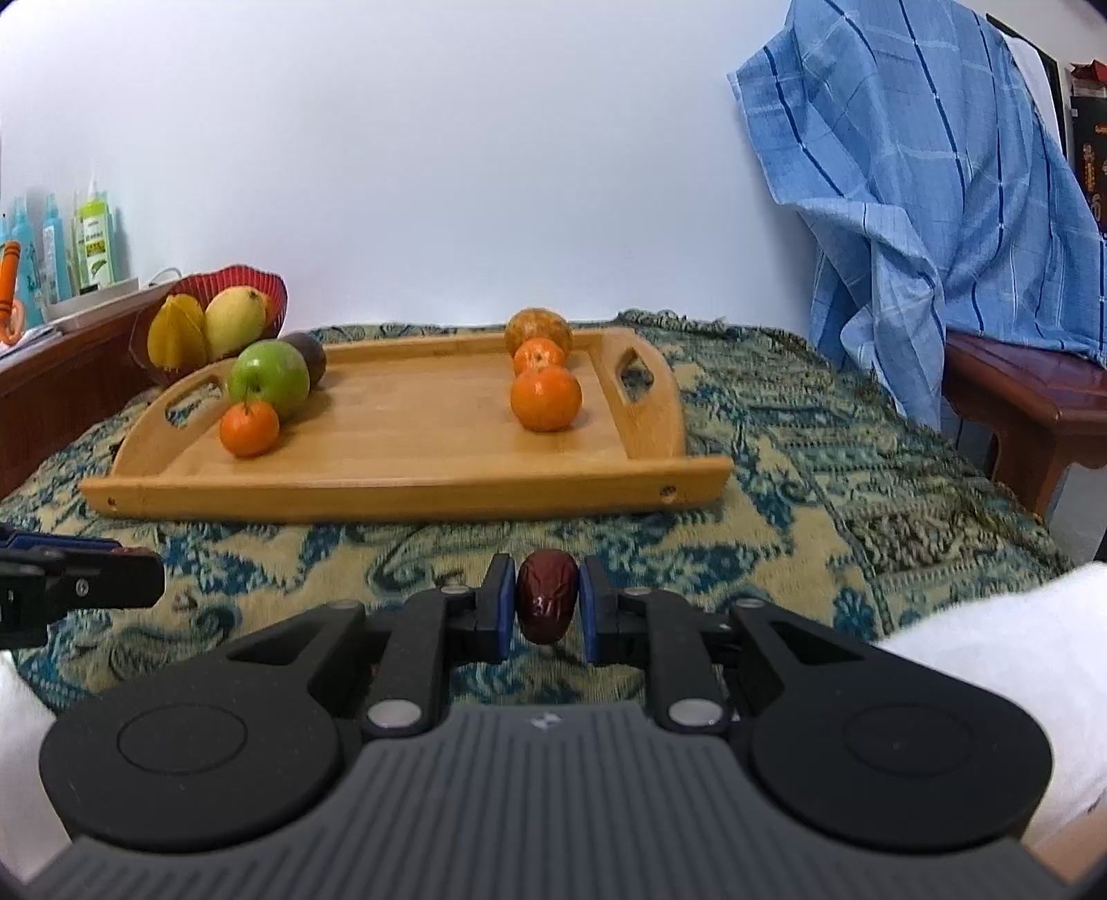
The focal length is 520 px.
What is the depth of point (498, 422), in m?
0.319
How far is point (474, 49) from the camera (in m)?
0.564
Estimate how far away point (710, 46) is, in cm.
55.6
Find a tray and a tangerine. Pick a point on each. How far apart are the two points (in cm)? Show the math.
Tray: at (409, 429), depth ~ 31.4 cm
Tangerine: at (547, 398), depth ~ 29.0 cm
Difference across the image ~ 8.8 cm
Depth difference = 31.4 - 29.0 = 2.4 cm
Straight-line distance = sqrt(difference across the image**2 + depth difference**2) = sqrt(8.8**2 + 2.4**2) = 9.1 cm
